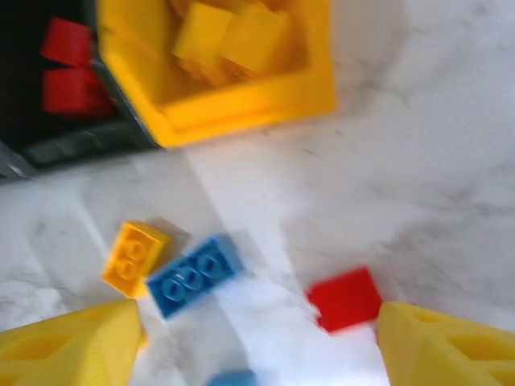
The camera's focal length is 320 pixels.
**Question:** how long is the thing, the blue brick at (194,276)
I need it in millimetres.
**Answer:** 67 mm

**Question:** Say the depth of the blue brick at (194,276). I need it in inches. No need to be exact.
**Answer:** 9 in

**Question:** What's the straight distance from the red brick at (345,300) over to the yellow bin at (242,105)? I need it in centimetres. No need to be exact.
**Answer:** 13 cm

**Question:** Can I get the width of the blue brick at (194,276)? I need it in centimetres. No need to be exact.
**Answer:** 3 cm

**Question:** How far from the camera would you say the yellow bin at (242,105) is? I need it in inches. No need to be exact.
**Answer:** 8 in

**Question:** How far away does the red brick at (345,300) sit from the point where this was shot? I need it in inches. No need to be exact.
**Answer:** 8 in

